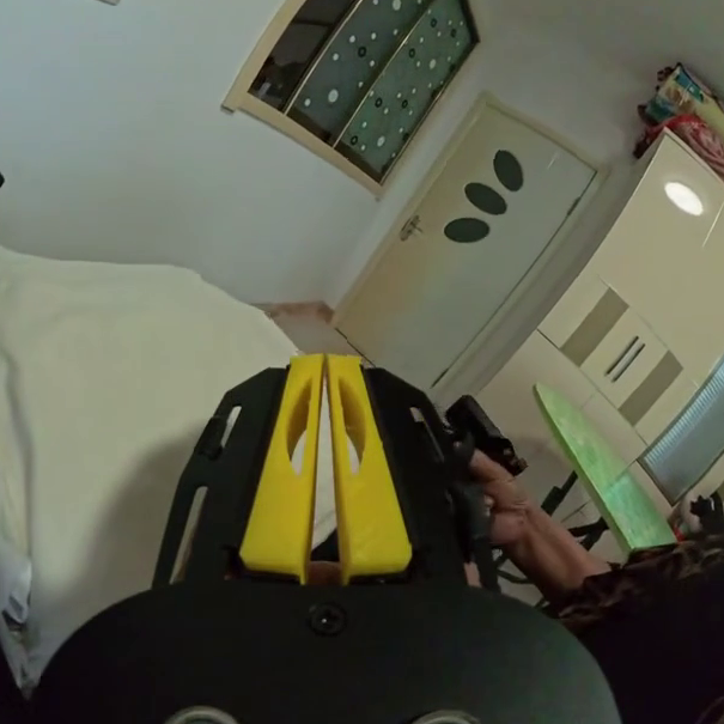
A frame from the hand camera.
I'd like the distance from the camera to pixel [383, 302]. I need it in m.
about 2.881 metres
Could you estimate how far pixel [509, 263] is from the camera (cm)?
about 240.8 centimetres
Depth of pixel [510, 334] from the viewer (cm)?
about 249.6 centimetres
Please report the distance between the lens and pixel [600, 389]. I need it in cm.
about 177.3 centimetres
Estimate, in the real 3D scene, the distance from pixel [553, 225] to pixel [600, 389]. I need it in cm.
about 123.1 centimetres
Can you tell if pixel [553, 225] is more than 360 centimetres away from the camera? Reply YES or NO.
NO
